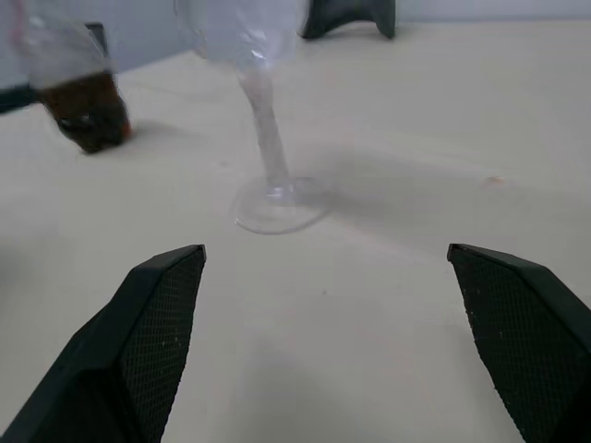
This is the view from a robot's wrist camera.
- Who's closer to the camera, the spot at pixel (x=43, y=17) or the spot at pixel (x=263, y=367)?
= spot at pixel (x=263, y=367)
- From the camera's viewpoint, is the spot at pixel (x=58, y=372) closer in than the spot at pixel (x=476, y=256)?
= yes
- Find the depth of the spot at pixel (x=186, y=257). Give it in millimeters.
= 87
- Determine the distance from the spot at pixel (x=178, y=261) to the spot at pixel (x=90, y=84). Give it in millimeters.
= 322
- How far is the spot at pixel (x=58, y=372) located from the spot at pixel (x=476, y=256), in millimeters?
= 90
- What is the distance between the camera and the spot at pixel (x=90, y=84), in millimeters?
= 326
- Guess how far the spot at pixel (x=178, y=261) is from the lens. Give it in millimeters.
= 83
